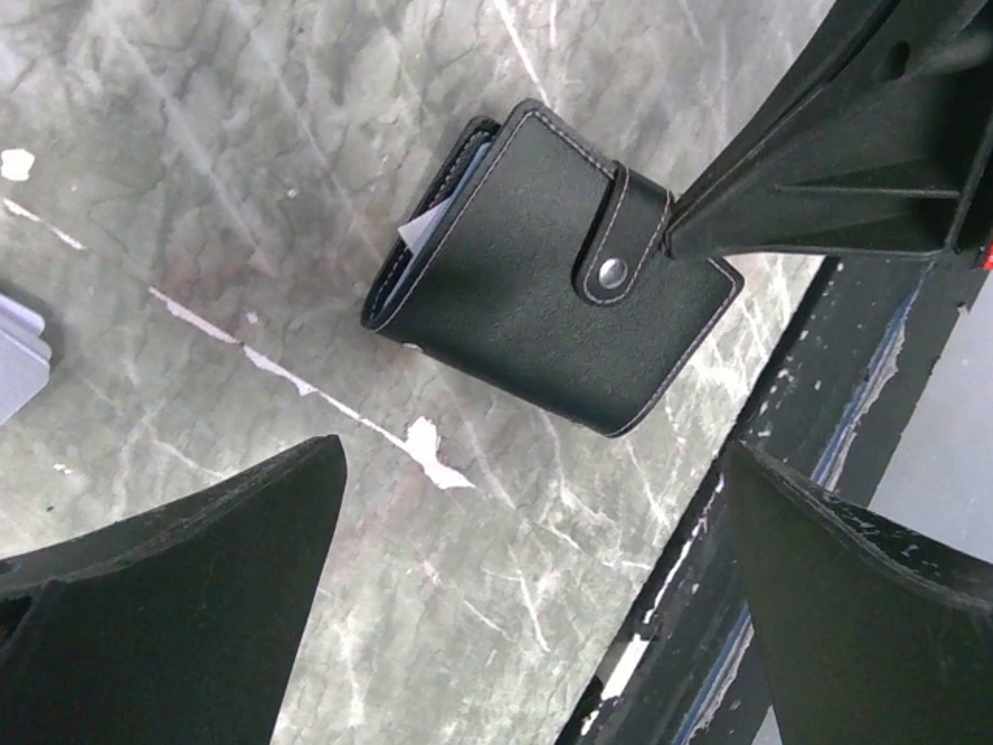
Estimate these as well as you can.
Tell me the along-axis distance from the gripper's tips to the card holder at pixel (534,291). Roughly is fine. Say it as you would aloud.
Sixty-eight millimetres.
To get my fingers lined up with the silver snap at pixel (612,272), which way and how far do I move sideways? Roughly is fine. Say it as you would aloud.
Twenty-two millimetres to the right.
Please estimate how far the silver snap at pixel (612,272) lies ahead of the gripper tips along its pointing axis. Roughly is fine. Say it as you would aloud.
Seventy-six millimetres.
